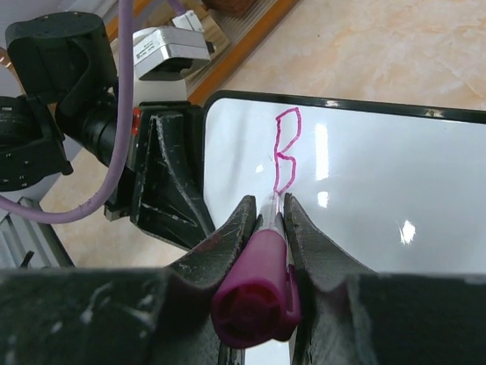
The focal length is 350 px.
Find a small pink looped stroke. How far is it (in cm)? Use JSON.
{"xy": [278, 154], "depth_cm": 21.7}
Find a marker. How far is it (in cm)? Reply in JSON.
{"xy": [255, 305], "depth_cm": 6.0}
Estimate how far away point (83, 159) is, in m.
0.628
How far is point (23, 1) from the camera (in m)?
0.544
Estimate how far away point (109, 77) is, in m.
0.287
